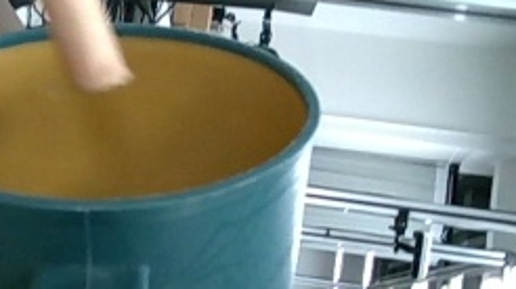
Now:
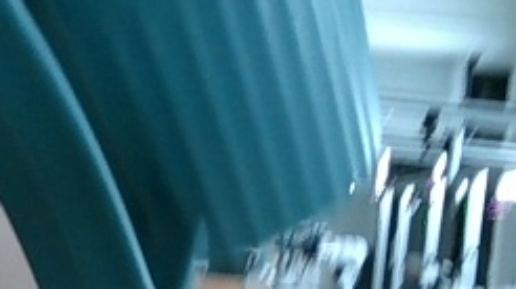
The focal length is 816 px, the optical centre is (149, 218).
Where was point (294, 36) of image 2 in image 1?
moved
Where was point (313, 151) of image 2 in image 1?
moved
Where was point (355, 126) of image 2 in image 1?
moved
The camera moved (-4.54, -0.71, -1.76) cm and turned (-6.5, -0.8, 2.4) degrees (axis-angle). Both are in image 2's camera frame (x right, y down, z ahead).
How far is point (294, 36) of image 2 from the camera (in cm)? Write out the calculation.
Match in image 1: it moved, so can't triangulate
Depth ≈ 14.7 cm
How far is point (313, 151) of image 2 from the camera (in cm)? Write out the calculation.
Match in image 1: it moved, so can't triangulate
Depth ≈ 16.0 cm
